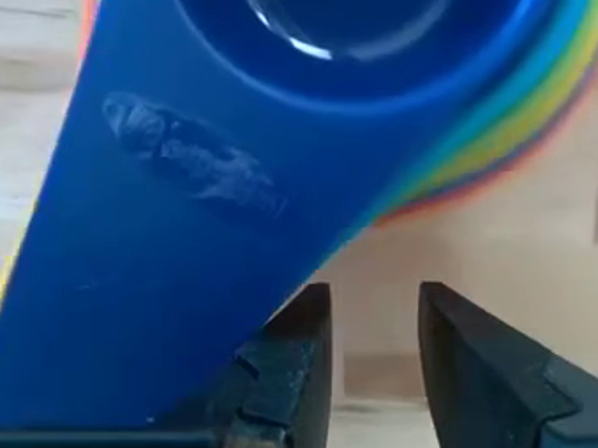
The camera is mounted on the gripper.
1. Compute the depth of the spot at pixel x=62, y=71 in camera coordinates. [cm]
The depth is 14.7cm.
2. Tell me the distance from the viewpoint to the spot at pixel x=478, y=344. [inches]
Its depth is about 3.0in.
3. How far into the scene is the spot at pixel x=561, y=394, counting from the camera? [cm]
I'd say 6.3cm.
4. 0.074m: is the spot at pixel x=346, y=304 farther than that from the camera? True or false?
True.
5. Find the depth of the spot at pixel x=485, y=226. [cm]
It's 14.6cm away.
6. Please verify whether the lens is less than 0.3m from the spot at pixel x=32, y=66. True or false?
True.
